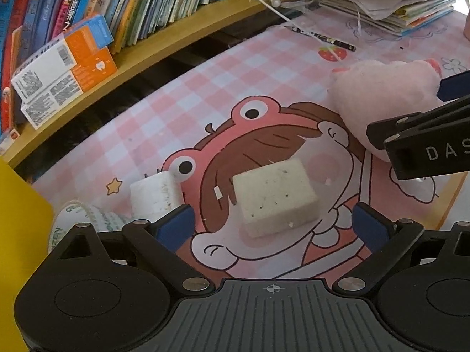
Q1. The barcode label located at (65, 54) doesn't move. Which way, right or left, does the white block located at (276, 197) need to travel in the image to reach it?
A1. left

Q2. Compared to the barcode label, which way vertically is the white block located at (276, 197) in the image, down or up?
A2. down

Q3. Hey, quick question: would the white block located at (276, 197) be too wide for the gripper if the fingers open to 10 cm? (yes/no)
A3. No

